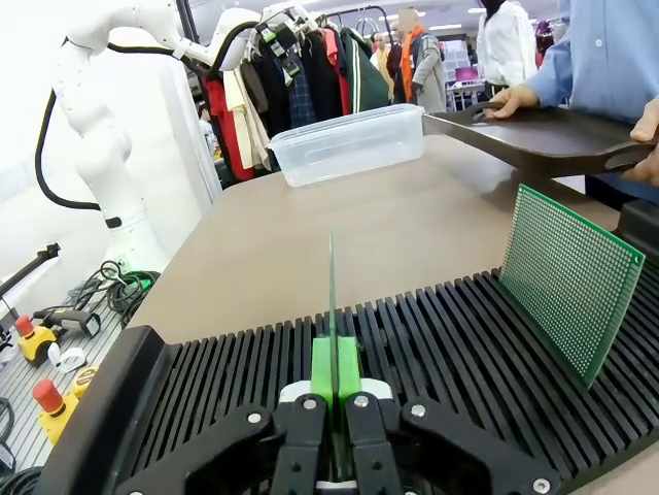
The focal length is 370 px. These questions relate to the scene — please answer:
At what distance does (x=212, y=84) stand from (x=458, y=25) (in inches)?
292.08

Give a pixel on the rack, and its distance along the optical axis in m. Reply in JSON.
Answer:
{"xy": [207, 383], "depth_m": 0.230}

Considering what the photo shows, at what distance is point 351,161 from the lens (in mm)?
725

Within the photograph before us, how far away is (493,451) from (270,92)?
1.981 meters

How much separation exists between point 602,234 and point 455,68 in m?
8.665

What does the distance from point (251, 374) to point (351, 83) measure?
5.780ft

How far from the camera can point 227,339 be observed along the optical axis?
274mm

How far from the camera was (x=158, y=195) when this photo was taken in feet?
5.984

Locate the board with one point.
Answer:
(332,299)

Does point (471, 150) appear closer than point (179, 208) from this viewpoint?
Yes

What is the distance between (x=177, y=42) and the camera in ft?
2.589

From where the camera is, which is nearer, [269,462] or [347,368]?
[269,462]

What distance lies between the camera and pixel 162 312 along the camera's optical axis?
388 millimetres

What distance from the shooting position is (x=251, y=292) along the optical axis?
0.384 m

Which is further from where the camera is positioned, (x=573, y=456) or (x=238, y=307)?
(x=238, y=307)

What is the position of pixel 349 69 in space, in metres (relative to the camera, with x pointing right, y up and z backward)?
(0.098, 0.931, -1.704)

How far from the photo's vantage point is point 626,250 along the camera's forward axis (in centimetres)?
13.2

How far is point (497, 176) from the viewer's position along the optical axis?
53.9 cm

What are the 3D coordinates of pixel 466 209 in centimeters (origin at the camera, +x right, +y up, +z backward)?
(17.5, 5.8, -44.9)
